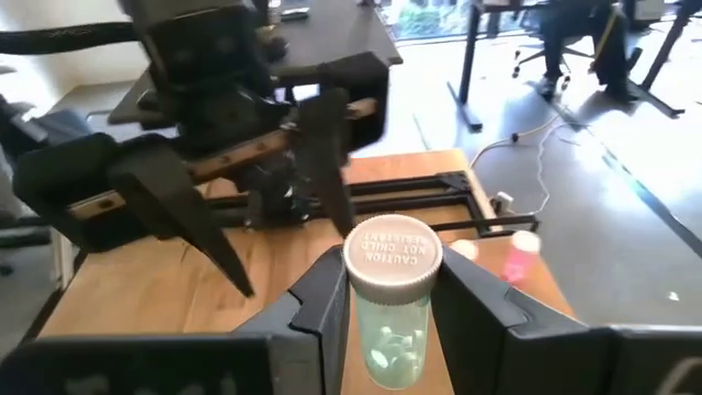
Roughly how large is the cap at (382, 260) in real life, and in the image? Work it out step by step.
True size ≈ 2.5 cm
Endpoints: (344, 260), (441, 260)
Size in pixels = 441 − 344 = 97 px
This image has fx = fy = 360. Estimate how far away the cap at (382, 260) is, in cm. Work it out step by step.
Distance = focal length × true size / size in pixels = 360 × 2.5 / 97 = 9.3 cm
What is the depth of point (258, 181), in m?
0.20
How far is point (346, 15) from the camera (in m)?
1.14
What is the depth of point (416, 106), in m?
2.69
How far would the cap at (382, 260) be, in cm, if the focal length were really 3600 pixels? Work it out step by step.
Distance = focal length × true size / size in pixels = 3600 × 2.5 / 97 = 92.8 cm
